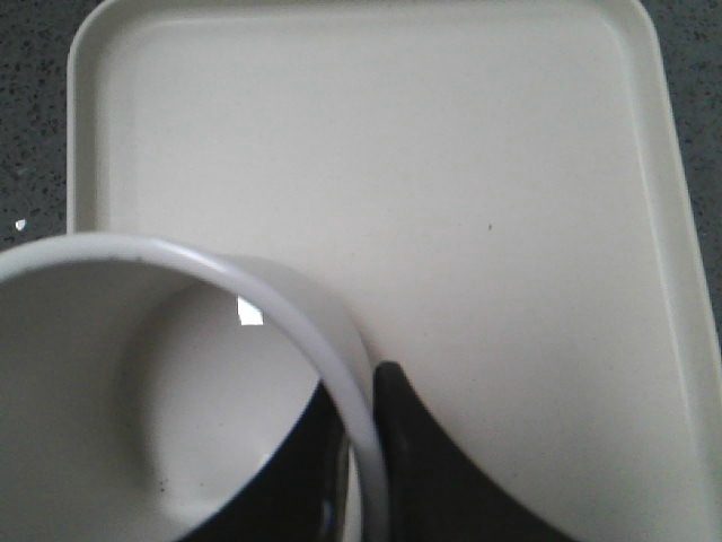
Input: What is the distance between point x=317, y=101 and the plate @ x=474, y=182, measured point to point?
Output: About 6.9 cm.
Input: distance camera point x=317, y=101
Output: About 21.7 cm.
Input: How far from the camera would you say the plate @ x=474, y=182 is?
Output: About 21.4 cm.
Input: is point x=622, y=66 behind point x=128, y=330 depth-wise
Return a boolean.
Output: True
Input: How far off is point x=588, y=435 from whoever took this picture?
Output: About 19.9 cm.
